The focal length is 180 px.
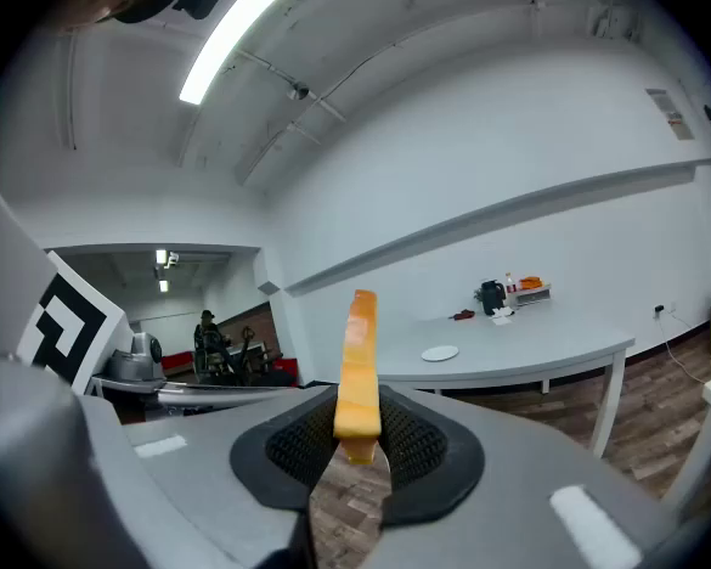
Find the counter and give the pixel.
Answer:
[543, 342]

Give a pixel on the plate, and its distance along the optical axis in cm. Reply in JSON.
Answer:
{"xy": [440, 355], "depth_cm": 66.0}

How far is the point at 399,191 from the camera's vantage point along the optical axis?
54.93 inches

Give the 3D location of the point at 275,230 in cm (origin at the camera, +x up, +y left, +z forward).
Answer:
(76.5, 112.7, 242.5)

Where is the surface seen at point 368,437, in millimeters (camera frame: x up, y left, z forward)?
(-81, -7, 80)

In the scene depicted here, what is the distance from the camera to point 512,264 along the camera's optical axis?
106.6 centimetres

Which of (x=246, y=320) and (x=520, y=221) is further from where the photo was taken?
(x=246, y=320)

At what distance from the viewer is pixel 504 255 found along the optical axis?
1.094 metres

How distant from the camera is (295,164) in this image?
2.138m

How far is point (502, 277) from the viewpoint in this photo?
1.112 meters

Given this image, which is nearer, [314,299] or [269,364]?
[269,364]

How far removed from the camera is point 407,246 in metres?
1.532

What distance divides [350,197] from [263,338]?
9.504 feet

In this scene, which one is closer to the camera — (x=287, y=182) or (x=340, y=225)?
(x=340, y=225)

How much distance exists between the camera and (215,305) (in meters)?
4.577

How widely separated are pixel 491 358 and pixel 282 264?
238.8 centimetres

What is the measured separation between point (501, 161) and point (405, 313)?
140.6 cm

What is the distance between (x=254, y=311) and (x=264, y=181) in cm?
229.7

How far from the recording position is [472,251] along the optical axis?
123.2 cm
